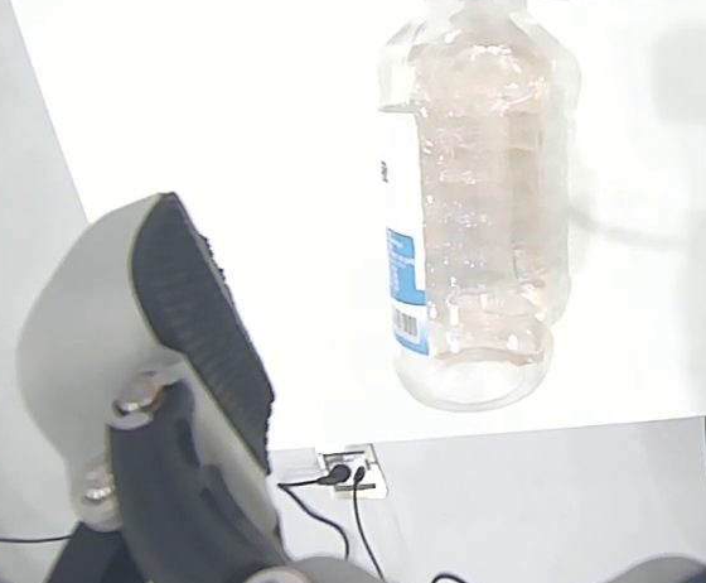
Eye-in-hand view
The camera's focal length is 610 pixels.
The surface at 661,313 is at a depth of 25.3 cm.
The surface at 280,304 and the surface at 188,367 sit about 23.2 cm from each other.
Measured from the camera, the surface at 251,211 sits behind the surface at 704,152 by 10.0 cm.
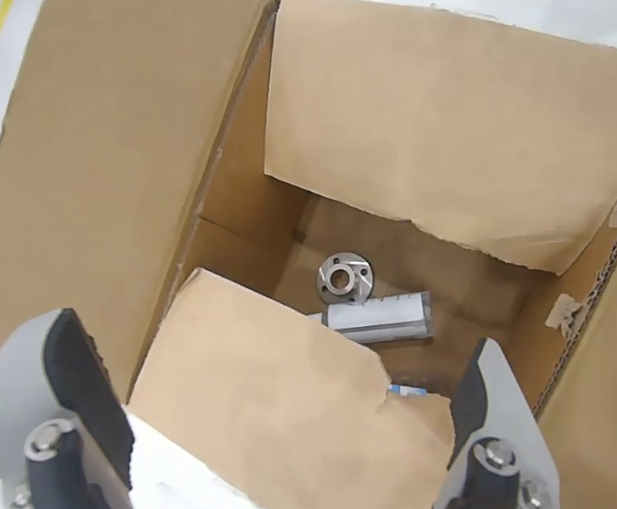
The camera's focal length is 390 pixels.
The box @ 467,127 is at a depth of 24.5 cm.
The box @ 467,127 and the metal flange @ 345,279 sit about 17.9 cm from each other.
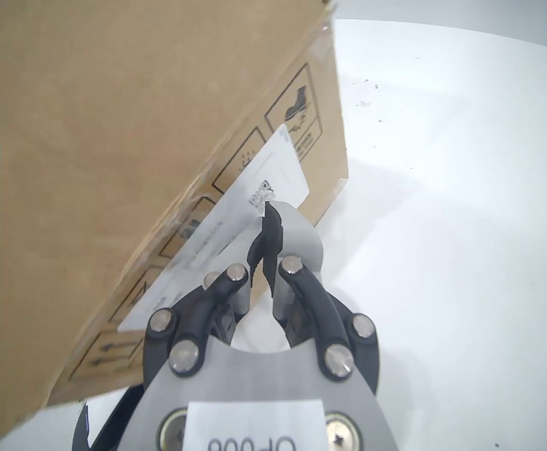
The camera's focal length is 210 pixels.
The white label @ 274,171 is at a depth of 12.7 cm.
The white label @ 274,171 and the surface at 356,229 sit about 13.7 cm from each other.
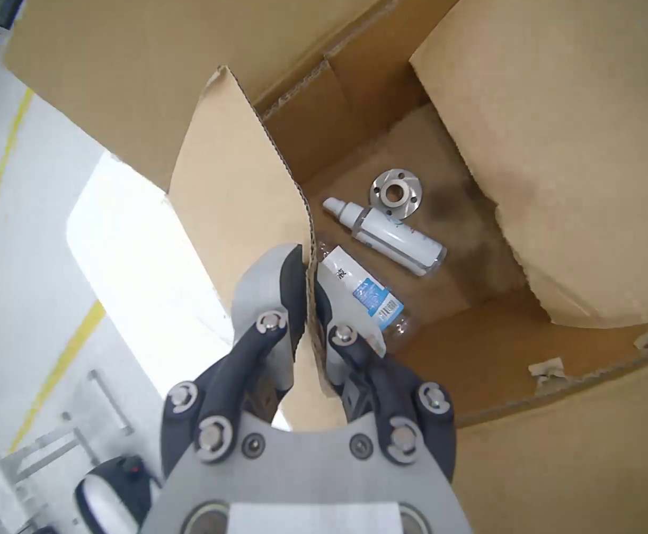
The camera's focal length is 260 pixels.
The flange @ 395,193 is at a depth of 27.4 cm.
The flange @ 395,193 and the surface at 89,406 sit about 239.3 cm from each other.
